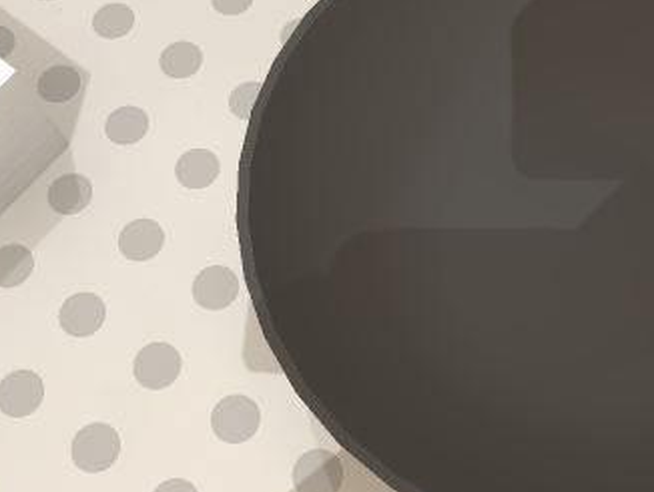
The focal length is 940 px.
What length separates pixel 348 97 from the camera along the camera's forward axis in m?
0.267

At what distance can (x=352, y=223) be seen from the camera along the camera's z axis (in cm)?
26.6

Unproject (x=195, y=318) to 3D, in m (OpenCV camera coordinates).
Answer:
(-0.038, 0.021, 0.275)

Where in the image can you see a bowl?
[606,225]

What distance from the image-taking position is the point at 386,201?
27.4cm

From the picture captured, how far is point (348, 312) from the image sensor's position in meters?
0.252

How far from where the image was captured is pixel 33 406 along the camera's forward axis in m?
0.270

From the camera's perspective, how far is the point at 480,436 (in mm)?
240

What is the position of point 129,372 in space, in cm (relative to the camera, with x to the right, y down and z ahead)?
(-5.6, 3.6, 27.1)

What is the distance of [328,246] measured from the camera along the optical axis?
25.8cm

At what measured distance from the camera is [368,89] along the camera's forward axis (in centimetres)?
27.1
